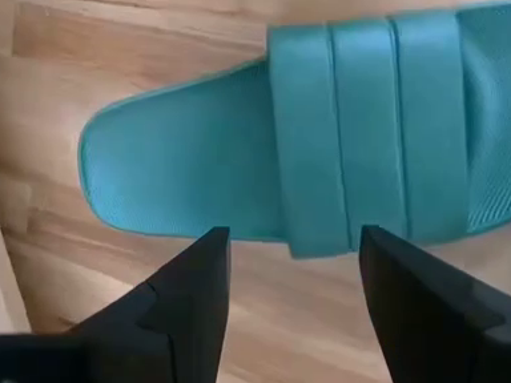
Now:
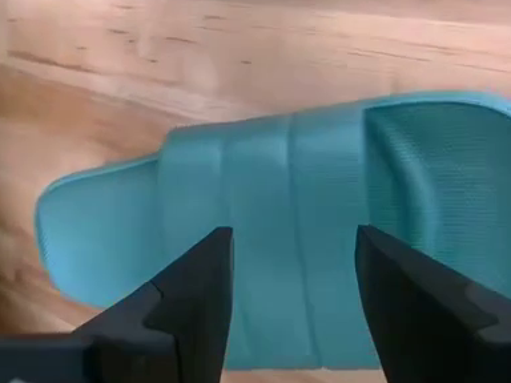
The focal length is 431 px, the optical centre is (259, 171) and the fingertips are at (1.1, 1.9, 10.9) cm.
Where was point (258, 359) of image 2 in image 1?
[353, 242]
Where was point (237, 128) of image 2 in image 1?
[343, 24]
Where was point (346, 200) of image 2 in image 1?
[448, 92]
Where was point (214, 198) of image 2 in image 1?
[324, 95]
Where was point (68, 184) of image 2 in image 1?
[126, 106]
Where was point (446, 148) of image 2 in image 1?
out of view
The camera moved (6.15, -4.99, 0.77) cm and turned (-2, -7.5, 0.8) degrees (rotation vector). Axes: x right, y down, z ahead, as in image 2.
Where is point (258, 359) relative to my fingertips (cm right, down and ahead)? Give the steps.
Same point in image 1: (353, 242)
Lens distortion: small
With the camera's turn undone = (353, 242) rotated by (2, 7.5, -0.8) degrees = (414, 227)
Disparity in x = 414 - 258 = 156 px
Pixels from centre = 414 - 259 = 155 px
Depth = (focal length * move right - pixels from centre * move ahead) / disparity = (431 * 6.15 - 155 * 0.77) / 156 = (2650.65 - 119.35) / 156 = 2531.3 / 156 = 16.2 cm
Right of the camera = (x - centre x) * depth / focal length = (258 - 259) * 16.2 / 431 = 0.0 cm
Down from the camera = (y - centre y) * depth / focal length = (359 - 171) * 16.2 / 431 = 7.1 cm
From the fingertips = (right, down, depth) - fingertips = (0.0, 7.1, 16.2) - (1.1, 1.9, 10.9) = (-1.1, 5.2, 5.3) cm
Is that point where the fingertips would close? no
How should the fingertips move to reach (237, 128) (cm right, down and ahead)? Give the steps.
Same point in image 1: (343, 24)
Lens distortion: small
With the camera's turn undone = (343, 24) rotated by (2, 7.5, -0.8) degrees = (403, 0)
Disparity in x = 403 - 237 = 166 px
Pixels from centre = 403 - 259 = 144 px
Depth = (focal length * move right - pixels from centre * move ahead) / disparity = (431 * 6.15 - 144 * 0.77) / 166 = (2650.65 - 110.88) / 166 = 2539.77 / 166 = 15.3 cm
Right of the camera = (x - centre x) * depth / focal length = (237 - 259) * 15.3 / 431 = -0.8 cm
Down from the camera = (y - centre y) * depth / focal length = (128 - 171) * 15.3 / 431 = -1.5 cm
From the fingertips = (right, down, depth) - fingertips = (-0.8, -1.5, 15.3) - (1.1, 1.9, 10.9) = (-1.9, -3.4, 4.4) cm
Is that point where the fingertips would close? no
